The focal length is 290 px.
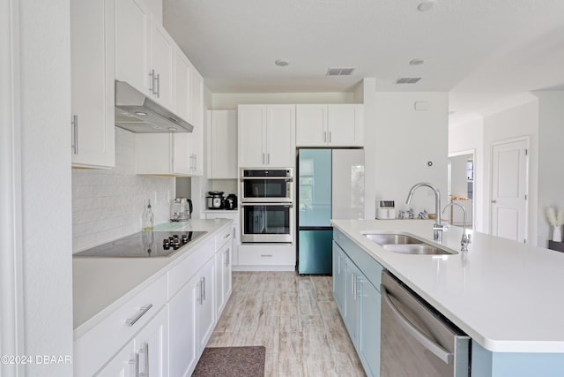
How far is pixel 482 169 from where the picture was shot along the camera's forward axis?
6055 mm

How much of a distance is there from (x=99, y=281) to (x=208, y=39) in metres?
2.51

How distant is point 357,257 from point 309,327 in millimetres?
980

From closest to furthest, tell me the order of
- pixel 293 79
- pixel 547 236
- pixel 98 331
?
pixel 98 331 → pixel 293 79 → pixel 547 236

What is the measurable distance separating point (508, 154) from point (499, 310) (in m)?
5.71

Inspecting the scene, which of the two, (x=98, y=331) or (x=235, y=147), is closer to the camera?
(x=98, y=331)

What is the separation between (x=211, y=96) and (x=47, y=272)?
14.1ft

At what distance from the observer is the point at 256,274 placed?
13.2ft

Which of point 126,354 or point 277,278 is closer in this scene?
point 126,354

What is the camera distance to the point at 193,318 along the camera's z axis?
69.9 inches

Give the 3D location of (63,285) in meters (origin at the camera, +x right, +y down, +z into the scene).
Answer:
(-0.51, 0.23, 0.68)

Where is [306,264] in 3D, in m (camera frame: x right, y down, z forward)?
(0.33, 1.02, 3.95)

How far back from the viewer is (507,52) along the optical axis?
3.19 meters

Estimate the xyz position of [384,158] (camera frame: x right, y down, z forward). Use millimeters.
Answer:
(1597, -466, 4555)

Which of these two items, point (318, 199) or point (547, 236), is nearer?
point (318, 199)

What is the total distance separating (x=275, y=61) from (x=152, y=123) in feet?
6.44

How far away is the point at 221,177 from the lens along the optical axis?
4316 mm

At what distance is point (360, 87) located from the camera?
4082 mm

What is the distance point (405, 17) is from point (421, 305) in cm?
239

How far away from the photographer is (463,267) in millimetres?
1292

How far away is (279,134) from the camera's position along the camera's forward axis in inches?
159

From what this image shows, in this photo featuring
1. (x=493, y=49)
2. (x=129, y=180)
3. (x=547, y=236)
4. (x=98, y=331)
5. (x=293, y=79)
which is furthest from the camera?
(x=547, y=236)

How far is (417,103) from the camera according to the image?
4.47 m
